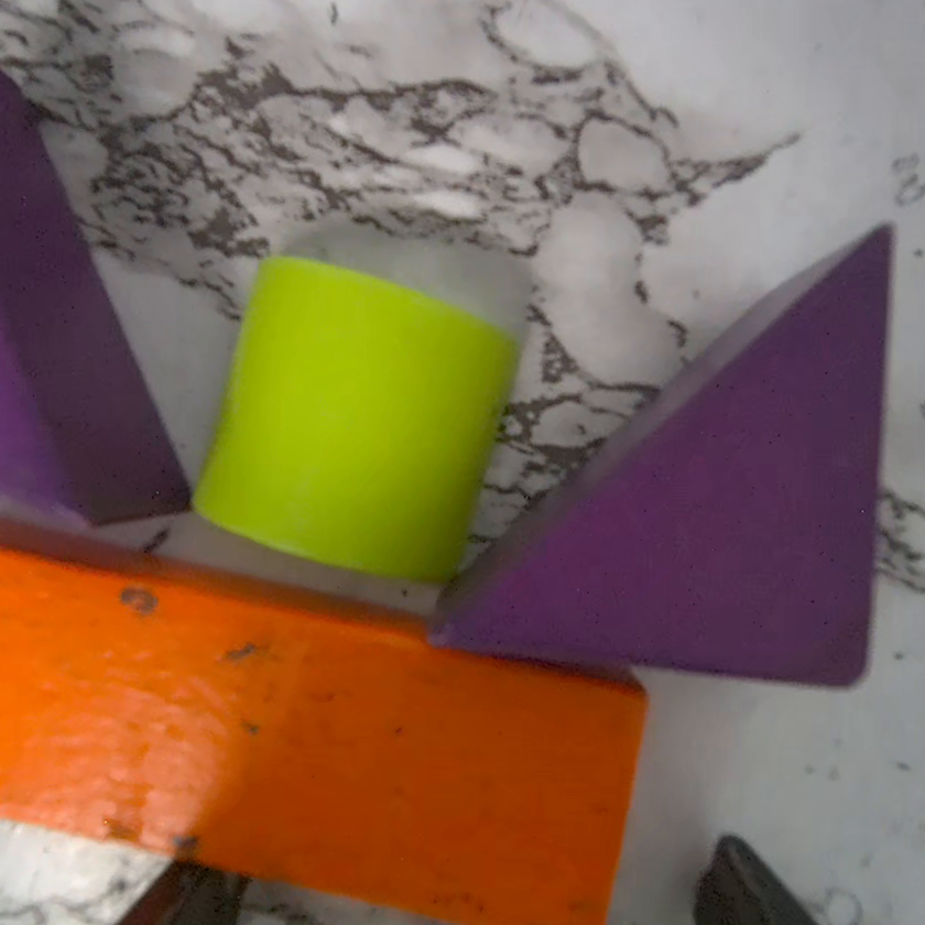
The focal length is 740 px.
Query: Would the orange bar seen at (240, 735) get closer to the centre if the camera's view shifted left?
Result: yes
Query: On a centred gripper, which side is a bumper pad against the orange bar seen at (240, 735) least needed, left or right?
Result: right
